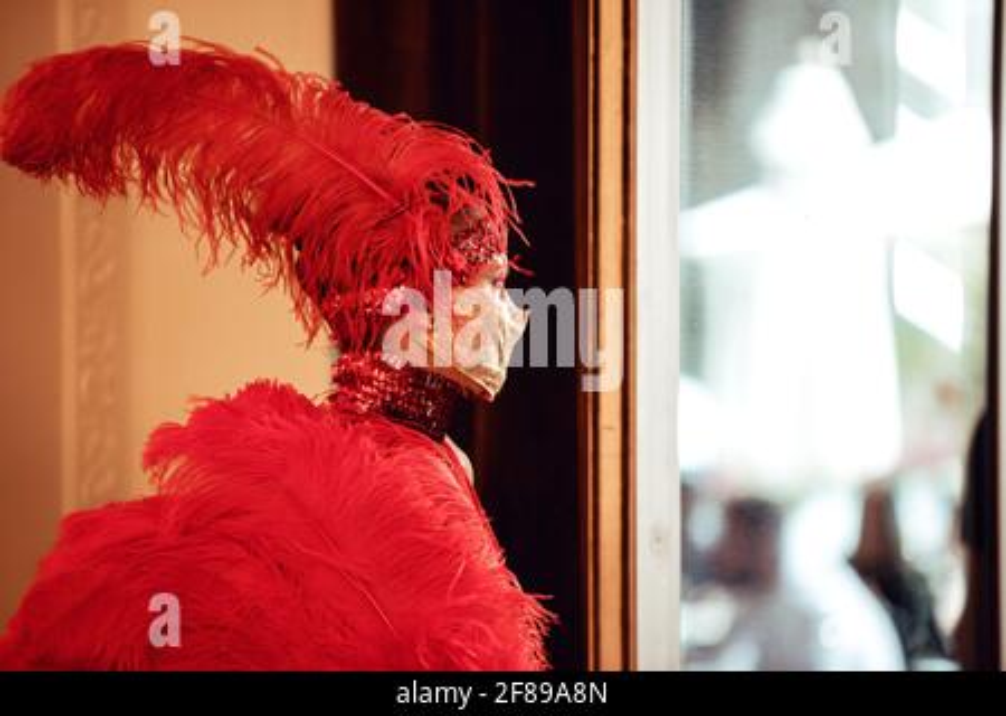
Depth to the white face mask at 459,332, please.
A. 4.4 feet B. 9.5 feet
A

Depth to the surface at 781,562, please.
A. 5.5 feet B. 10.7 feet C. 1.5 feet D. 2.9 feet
A

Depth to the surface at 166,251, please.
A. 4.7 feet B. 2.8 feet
A

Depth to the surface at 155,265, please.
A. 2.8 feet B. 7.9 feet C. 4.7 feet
C

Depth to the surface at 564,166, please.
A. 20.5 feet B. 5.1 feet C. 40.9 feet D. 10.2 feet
B

